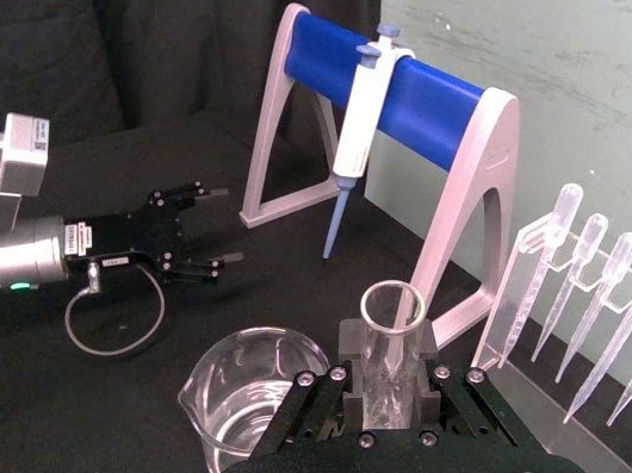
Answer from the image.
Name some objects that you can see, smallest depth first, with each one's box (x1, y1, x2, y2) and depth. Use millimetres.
- white and blue micropipette: [531, 213, 608, 362], 315 mm
- white and blue micropipette: [498, 183, 583, 368], 341 mm
- blue and white pipette stand: [240, 4, 520, 348], 351 mm
- clear glass beaker: [178, 328, 329, 473], 361 mm
- white and blue micropipette: [323, 24, 414, 259], 395 mm

